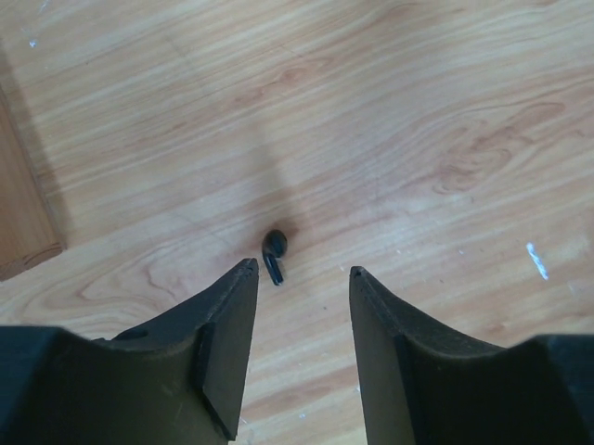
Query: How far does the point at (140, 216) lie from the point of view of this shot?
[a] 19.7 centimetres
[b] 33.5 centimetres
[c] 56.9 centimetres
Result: [a] 19.7 centimetres
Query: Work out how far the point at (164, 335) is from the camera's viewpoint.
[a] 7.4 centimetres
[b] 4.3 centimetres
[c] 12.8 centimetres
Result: [a] 7.4 centimetres
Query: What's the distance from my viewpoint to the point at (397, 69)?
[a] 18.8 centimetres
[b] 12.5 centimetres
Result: [a] 18.8 centimetres
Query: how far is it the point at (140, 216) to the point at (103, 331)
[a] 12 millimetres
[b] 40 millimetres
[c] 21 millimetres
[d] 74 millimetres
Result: [d] 74 millimetres
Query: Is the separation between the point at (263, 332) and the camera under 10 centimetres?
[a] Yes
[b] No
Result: [b] No
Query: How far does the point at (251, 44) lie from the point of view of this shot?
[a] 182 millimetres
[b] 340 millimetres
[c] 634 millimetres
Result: [a] 182 millimetres
